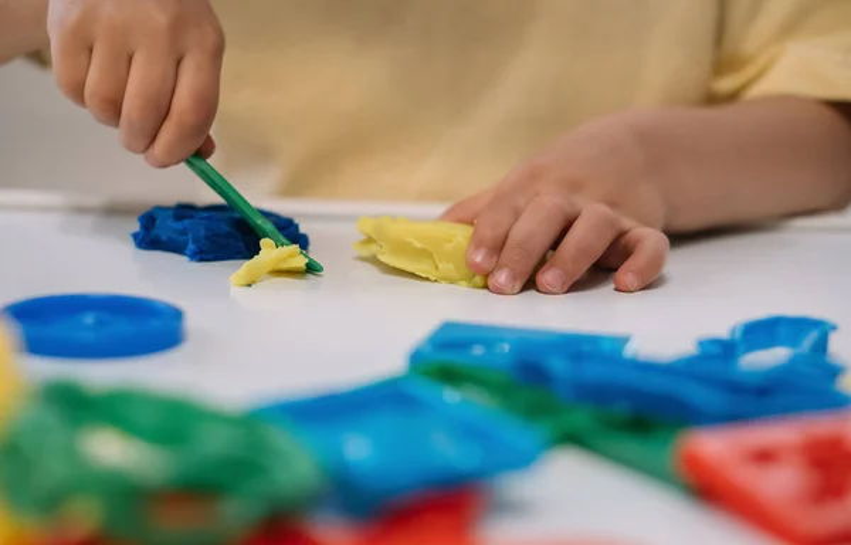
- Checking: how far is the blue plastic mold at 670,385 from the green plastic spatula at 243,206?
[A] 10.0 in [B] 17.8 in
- A
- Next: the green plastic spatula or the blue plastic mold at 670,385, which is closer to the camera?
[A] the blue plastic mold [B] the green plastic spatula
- A
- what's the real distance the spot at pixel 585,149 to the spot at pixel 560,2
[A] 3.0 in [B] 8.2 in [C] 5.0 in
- B
